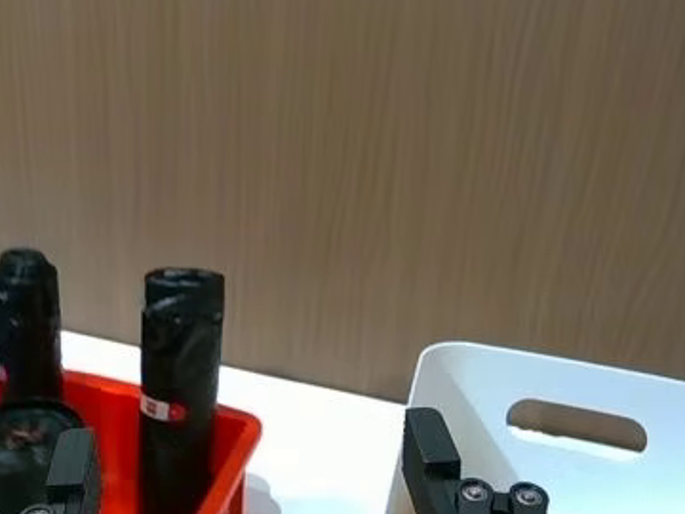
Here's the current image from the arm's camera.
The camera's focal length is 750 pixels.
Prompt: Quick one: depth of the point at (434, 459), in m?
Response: 0.150

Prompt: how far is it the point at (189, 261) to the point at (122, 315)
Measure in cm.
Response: 8.9

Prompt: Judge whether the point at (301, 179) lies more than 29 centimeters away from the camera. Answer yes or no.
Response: Yes.

